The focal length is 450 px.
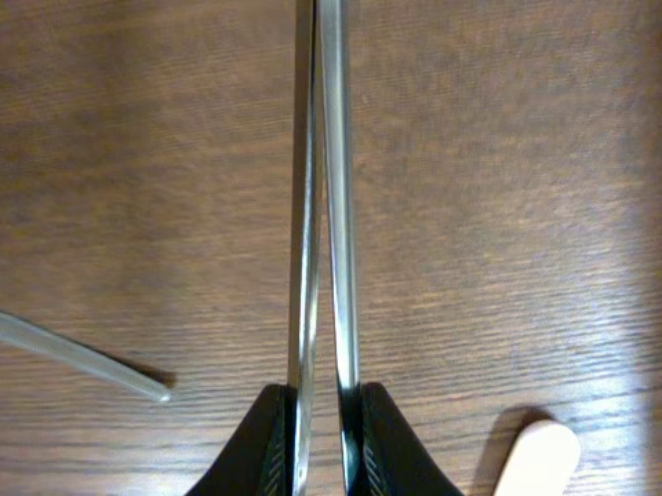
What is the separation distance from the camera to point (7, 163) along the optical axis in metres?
0.154

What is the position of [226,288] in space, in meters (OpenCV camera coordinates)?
(-0.037, 0.014, 0.157)

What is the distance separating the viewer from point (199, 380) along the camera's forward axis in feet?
0.534

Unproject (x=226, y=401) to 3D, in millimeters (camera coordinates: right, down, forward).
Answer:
(-38, 56, 164)

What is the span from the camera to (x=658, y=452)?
0.529 feet

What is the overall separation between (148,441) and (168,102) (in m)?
0.124

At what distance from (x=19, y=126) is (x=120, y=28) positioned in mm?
49

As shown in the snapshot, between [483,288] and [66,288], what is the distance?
0.148 m

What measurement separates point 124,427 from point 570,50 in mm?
203

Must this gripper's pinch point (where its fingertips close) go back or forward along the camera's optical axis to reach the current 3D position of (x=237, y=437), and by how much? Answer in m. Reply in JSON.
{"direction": "back", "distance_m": 0.026}

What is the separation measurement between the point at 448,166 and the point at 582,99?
0.155 feet

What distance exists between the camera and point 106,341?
0.162 m

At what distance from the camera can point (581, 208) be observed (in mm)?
149

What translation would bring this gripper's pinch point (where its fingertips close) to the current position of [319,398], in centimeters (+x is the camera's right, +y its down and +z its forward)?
(-0.3, 2.1, 6.8)

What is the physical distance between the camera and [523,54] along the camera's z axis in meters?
0.143

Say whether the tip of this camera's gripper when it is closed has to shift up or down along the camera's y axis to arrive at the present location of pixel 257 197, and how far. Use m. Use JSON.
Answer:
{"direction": "up", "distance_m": 0.051}

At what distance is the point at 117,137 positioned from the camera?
0.496 feet

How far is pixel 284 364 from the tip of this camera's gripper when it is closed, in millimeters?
68

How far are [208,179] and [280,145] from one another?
0.027 m

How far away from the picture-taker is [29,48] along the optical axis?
14.8 centimetres

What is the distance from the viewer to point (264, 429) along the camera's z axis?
7.2 centimetres

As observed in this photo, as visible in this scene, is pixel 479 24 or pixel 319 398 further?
pixel 319 398

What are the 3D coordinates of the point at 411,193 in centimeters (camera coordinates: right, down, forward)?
(2.7, -1.8, 15.1)
